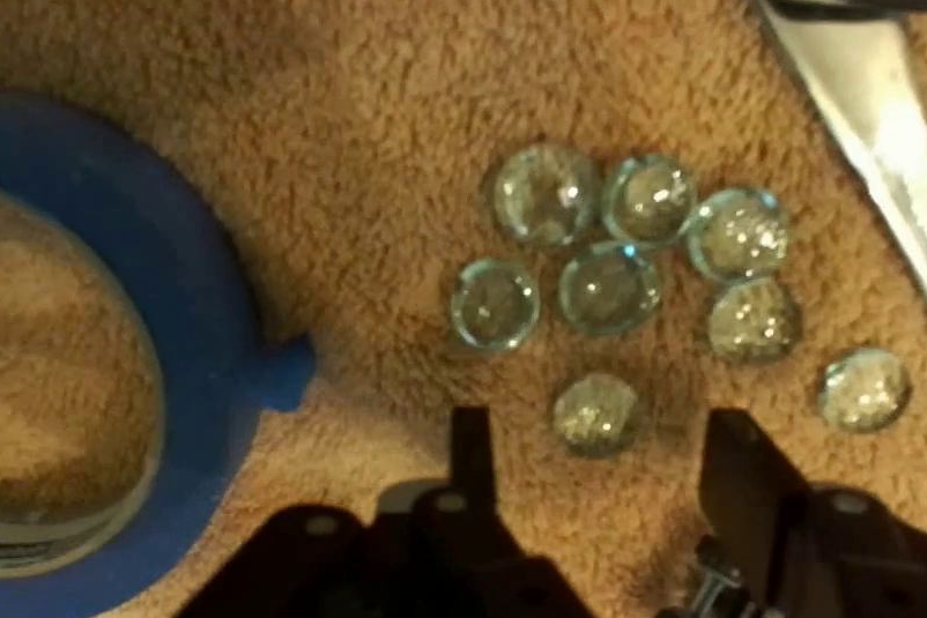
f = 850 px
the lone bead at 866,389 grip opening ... 0.018 m
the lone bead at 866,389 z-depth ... 0.177 m
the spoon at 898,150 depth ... 0.159 m
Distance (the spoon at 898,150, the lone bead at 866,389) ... 0.049 m
